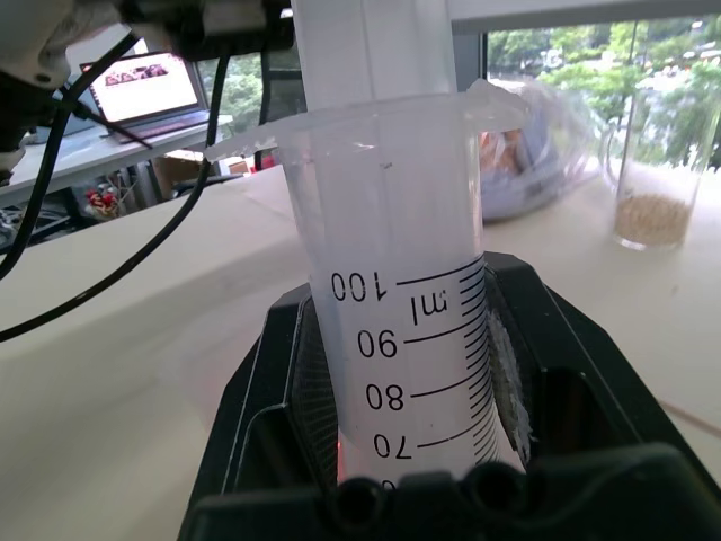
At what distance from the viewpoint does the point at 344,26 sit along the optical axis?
0.07 metres

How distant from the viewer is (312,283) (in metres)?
0.08

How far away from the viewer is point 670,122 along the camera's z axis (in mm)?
368

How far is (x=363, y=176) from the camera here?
0.07 metres

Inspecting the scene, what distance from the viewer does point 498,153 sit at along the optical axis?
48.8cm

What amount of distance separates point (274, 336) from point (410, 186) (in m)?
0.03

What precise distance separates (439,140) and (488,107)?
11mm

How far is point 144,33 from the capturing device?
210mm

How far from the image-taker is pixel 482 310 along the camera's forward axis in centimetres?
8.0

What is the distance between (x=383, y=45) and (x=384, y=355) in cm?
5.0

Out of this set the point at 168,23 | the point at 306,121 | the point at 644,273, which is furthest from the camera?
the point at 644,273

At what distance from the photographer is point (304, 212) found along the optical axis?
2.94 inches

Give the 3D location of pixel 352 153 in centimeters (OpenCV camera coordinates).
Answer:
(0.0, -1.8, 6.8)

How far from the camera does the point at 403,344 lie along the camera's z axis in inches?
2.92

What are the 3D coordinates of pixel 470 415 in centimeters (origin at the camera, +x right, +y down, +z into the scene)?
(2.1, 2.7, 8.1)

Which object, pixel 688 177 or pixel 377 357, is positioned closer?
pixel 377 357

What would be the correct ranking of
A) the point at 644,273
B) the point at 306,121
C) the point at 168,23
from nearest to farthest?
the point at 306,121 < the point at 168,23 < the point at 644,273

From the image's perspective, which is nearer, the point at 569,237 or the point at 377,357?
the point at 377,357

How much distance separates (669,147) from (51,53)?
1.451 ft

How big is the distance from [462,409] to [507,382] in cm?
1.1

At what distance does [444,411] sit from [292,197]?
0.05 metres

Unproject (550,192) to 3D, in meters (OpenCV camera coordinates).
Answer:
(0.217, -0.087, 0.493)
